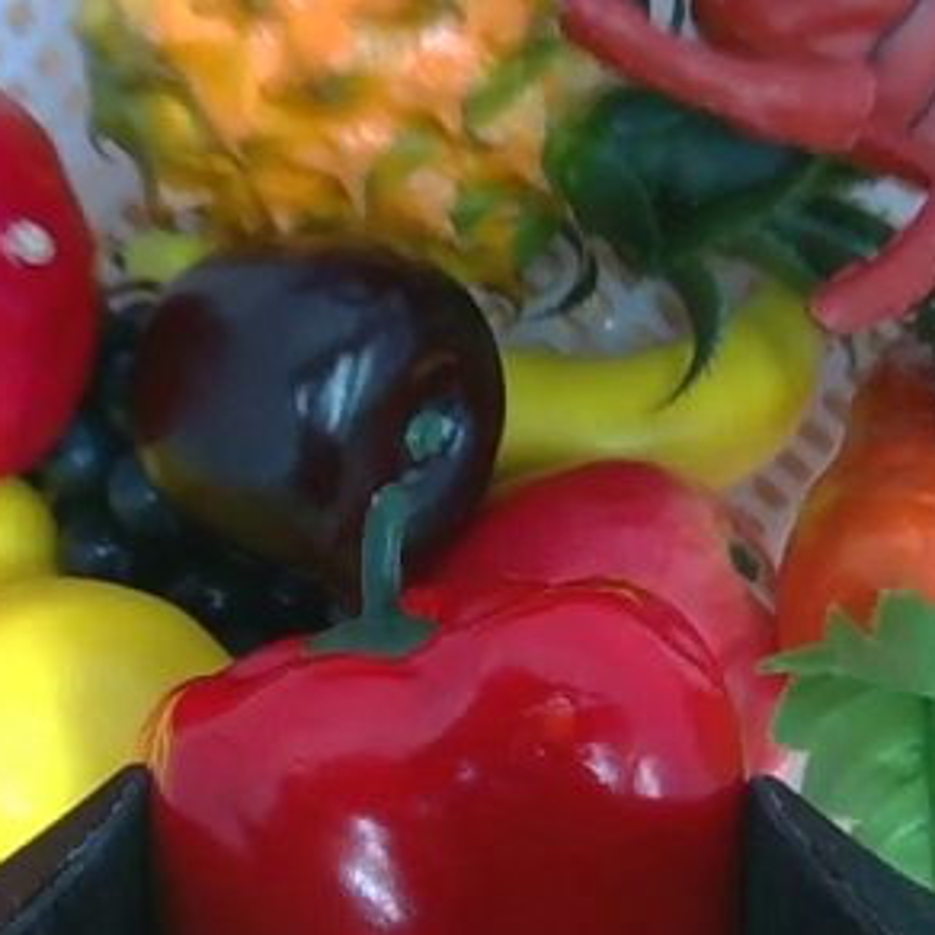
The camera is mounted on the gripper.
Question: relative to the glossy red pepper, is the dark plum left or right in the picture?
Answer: left

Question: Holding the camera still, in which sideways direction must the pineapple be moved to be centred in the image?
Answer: right

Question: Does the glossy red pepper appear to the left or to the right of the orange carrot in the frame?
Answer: left

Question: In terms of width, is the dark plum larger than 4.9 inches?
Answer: no

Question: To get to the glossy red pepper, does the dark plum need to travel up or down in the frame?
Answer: down

